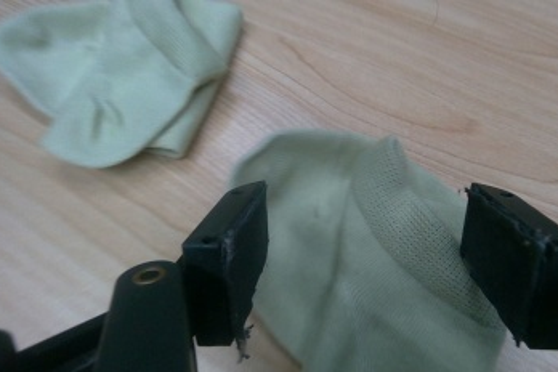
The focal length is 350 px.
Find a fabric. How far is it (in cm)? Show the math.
Position in the image: (116, 64)
Endpoints: (13, 83), (218, 83)
Apparent size = 218 - 13 = 205 px
Real size ~ 8.0 cm
Distance from the camera = focal length * real size / apparent size = 350 * 8.0 / 205 = 13.7 cm
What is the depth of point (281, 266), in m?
0.119
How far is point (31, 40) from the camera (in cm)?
14.7
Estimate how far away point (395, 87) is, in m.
0.155
